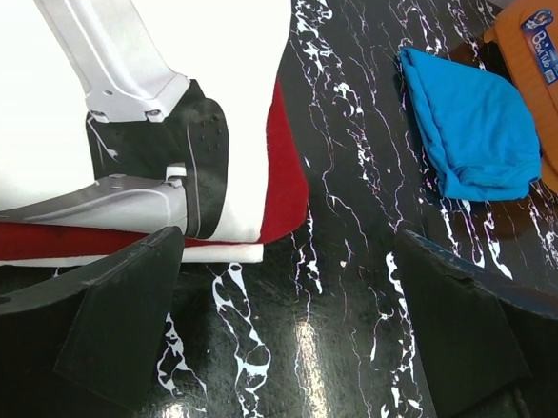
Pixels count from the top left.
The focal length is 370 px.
(1) Is the dark red t-shirt seen at (290, 180) found to the left or right of the folded bright blue t-shirt seen at (473, 137) in this wrist-cam image?
(A) right (B) left
Solution: (B)
(2) The folded bright blue t-shirt seen at (473, 137) stays put; to reach it, must the dark red t-shirt seen at (290, 180) move farther from the camera or closer to it?
(A) closer (B) farther
Solution: (B)
